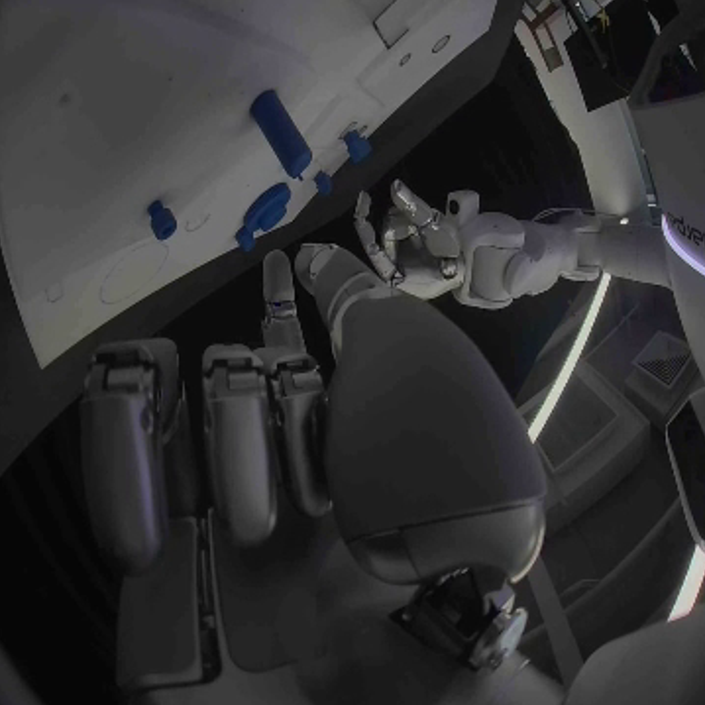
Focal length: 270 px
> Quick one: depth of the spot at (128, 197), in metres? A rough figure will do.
0.09
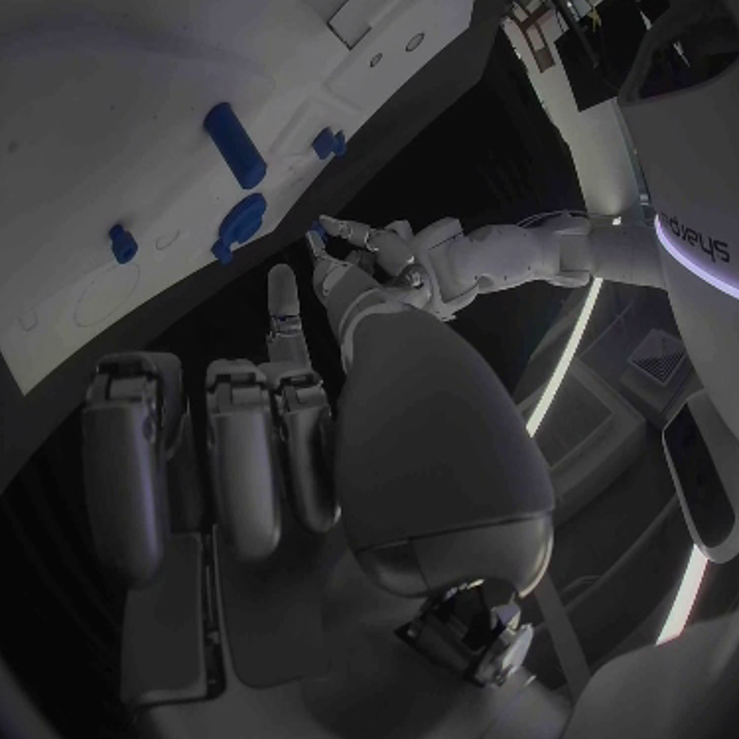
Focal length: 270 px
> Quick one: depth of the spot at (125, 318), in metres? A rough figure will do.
0.19
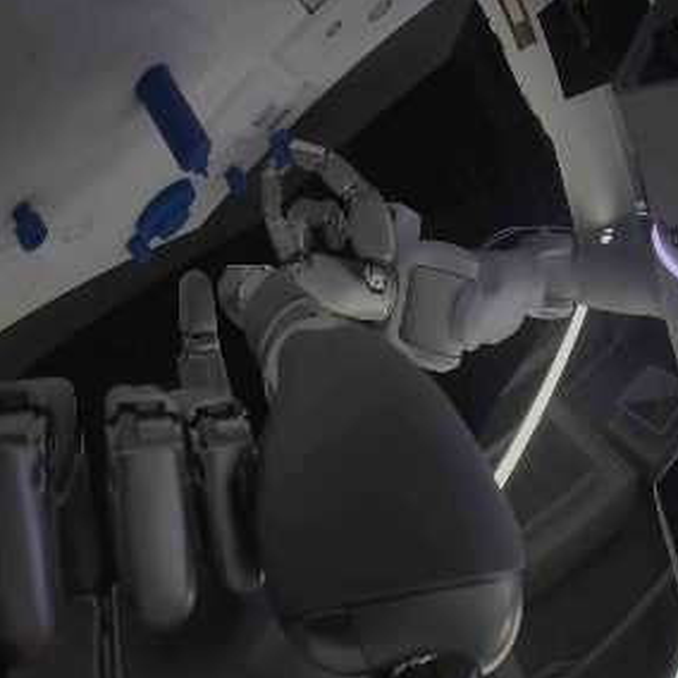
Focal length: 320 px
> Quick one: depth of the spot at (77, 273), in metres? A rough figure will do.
0.20
